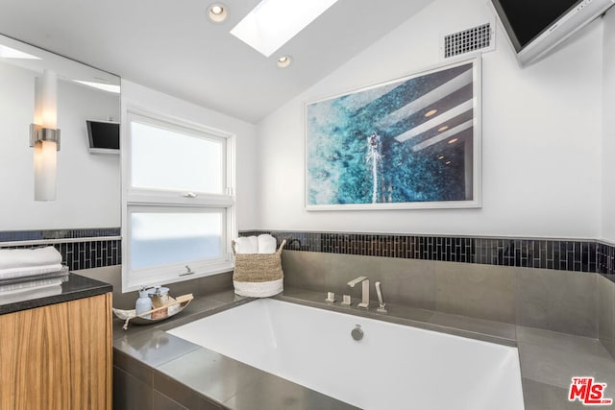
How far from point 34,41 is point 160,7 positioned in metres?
0.67

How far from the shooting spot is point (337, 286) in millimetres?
2312

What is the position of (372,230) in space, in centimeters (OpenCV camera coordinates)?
(48, 19, 219)

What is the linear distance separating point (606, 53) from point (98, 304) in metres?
2.68

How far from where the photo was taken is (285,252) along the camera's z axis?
2.58 meters

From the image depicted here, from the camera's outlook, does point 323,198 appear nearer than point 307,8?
No

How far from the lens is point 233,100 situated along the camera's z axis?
2381 millimetres

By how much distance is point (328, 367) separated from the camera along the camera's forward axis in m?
1.97

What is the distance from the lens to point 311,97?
2.47 m

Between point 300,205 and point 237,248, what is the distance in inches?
25.0

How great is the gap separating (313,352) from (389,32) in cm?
233

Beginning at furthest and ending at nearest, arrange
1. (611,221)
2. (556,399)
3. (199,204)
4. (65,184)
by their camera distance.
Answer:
1. (199,204)
2. (65,184)
3. (611,221)
4. (556,399)

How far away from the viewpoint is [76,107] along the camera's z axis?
1691mm

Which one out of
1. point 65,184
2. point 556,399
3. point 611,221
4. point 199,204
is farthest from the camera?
point 199,204

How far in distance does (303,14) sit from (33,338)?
2.13 meters

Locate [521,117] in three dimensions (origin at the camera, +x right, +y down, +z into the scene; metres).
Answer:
(1.23, -0.50, 1.69)

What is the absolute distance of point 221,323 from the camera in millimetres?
2029

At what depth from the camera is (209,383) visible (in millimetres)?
1142

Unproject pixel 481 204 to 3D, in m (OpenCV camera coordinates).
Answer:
(1.06, -0.01, 1.79)

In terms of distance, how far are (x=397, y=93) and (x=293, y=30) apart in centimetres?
82

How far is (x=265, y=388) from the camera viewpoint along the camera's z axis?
1.11m

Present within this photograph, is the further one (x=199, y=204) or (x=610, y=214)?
(x=199, y=204)

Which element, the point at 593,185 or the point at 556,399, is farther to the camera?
the point at 593,185
